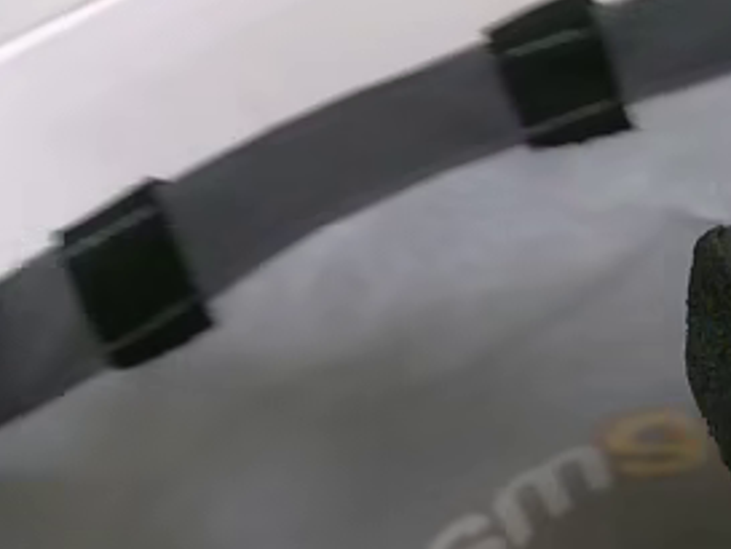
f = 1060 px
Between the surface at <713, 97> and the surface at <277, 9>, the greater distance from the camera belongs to the surface at <277, 9>.
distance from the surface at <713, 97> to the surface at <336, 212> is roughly 92 mm
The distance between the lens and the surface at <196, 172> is 235 mm.
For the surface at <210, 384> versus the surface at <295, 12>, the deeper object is the surface at <295, 12>.
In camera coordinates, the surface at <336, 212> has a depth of 247 mm.
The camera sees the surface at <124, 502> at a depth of 276 mm.
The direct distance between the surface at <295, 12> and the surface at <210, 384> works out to 130 mm.
